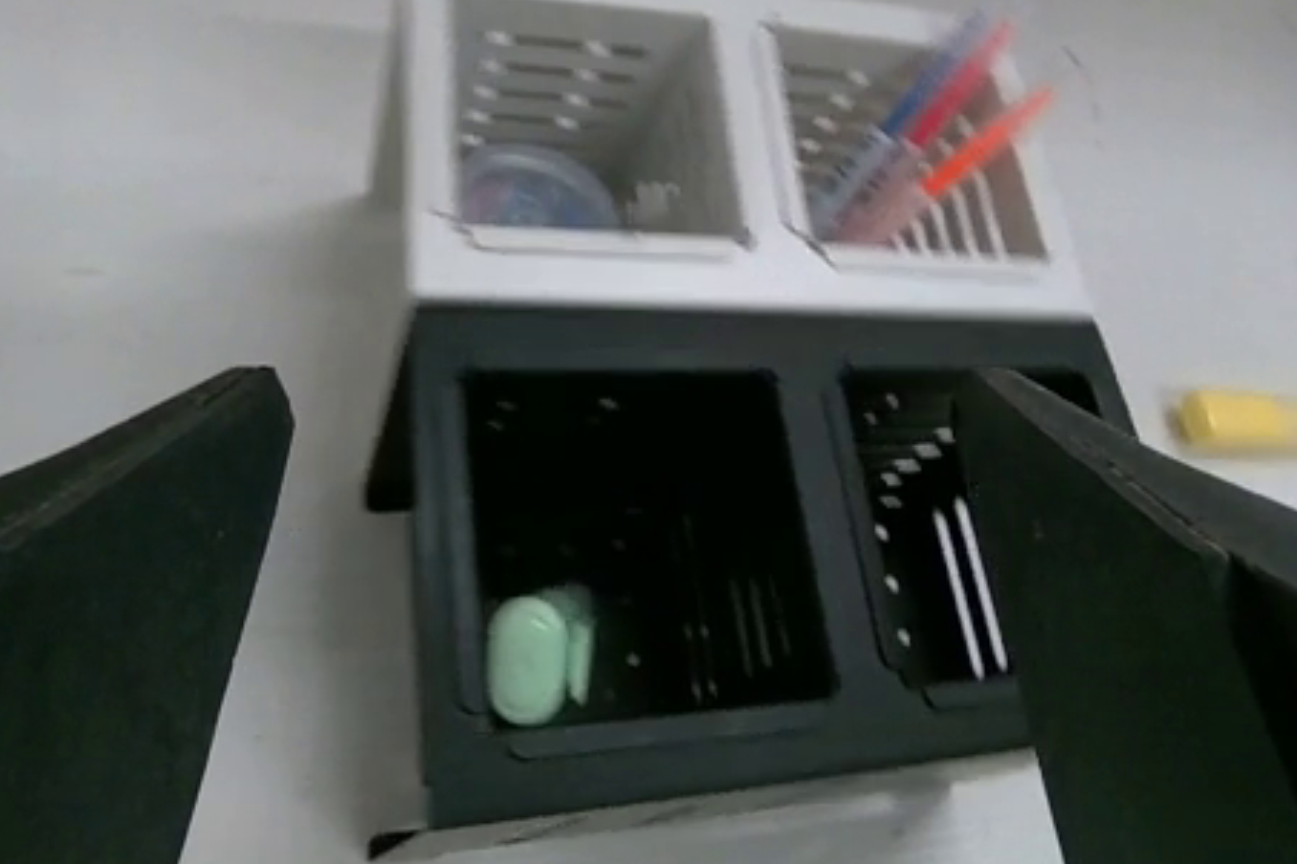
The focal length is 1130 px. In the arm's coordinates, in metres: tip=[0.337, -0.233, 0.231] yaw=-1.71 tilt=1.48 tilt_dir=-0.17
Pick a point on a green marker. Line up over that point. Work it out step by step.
Green marker: pixel (538, 655)
Where the gripper would land: (492, 597)
Error right in the picture ~ 0.010 m
Error up in the picture ~ -0.012 m
Picture right, in the arm's axes = (cos(yaw), sin(yaw)) = (cos(-1.71), sin(-1.71)) = (-0.139, -0.990)
Picture up, in the arm's axes = (-sin(yaw), cos(yaw)) = (0.990, -0.139)
Move = error right * picture right + error up * picture up = 0.010 * (-0.139, -0.990) + (-0.012) * (0.990, -0.139) = (-0.013, -0.008) m
Goal = tip + move = (0.337, -0.233) + (-0.013, -0.008) = (0.324, -0.241) m
Distance to move = sqrt((-0.013)**2 + (-0.008)**2) = 0.015 m
Lined up before the move (within 0.02 m)? 0.015 < 0.02, so yes
